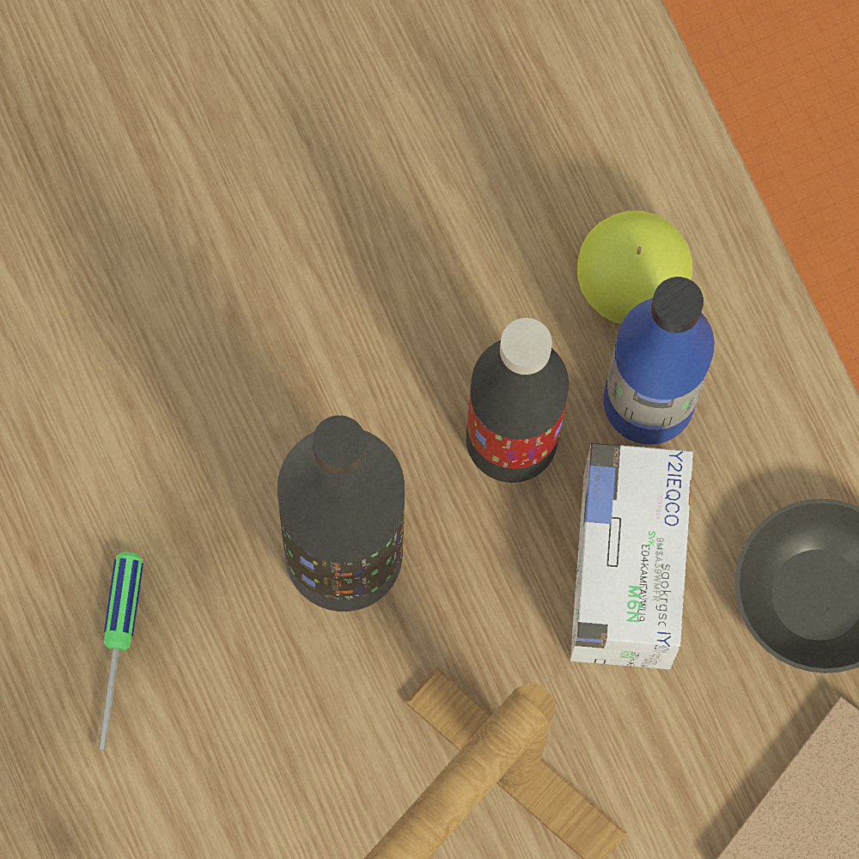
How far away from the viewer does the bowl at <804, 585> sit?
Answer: around 2.28 m
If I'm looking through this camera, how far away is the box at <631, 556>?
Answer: around 2.21 m
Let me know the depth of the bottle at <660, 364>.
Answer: around 2.15 m
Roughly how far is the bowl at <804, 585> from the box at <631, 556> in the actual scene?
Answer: around 0.14 m
